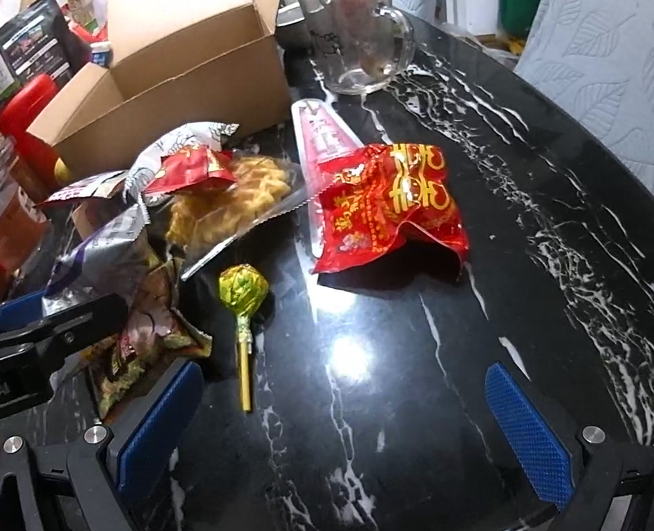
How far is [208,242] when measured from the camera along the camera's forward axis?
19.0cm

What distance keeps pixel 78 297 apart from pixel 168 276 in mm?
56

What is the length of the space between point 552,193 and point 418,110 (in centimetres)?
14.0

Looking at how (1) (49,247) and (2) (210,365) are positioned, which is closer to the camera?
(2) (210,365)

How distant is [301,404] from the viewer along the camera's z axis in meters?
0.156

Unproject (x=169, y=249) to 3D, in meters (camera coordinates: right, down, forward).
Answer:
(-0.115, -0.011, 0.232)

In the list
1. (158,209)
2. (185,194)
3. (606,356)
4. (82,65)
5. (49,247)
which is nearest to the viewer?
(606,356)

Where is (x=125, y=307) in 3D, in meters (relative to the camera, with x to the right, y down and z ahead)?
(-0.099, 0.021, 0.147)

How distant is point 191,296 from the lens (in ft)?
0.683

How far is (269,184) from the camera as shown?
20.7cm

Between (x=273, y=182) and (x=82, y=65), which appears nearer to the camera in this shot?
(x=273, y=182)

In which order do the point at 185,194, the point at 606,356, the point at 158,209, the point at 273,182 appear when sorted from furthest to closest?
the point at 158,209 > the point at 273,182 > the point at 185,194 > the point at 606,356

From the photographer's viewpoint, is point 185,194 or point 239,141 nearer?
point 185,194

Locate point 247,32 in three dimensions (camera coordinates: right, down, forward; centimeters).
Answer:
(-11.9, -33.3, 40.2)

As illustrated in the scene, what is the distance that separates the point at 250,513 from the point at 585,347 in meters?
0.184

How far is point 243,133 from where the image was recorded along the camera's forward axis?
29.7cm

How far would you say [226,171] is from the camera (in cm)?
18.6

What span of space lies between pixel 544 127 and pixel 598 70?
0.381 metres

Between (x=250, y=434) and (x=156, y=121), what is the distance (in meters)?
0.258

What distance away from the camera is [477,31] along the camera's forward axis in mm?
1664

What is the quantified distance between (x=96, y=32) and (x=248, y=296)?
0.773 m

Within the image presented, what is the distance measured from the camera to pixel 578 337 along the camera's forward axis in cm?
14.0

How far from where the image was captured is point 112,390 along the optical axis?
0.149 metres
